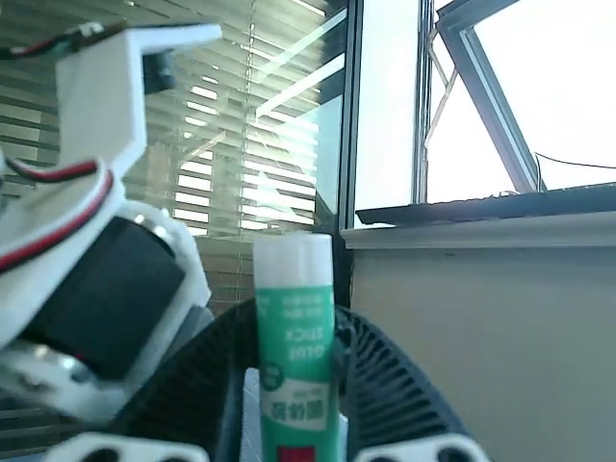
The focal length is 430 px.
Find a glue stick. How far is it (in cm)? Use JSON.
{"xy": [294, 273], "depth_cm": 11.1}
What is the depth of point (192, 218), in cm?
65.0
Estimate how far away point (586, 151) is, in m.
0.894
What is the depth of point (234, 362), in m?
0.102
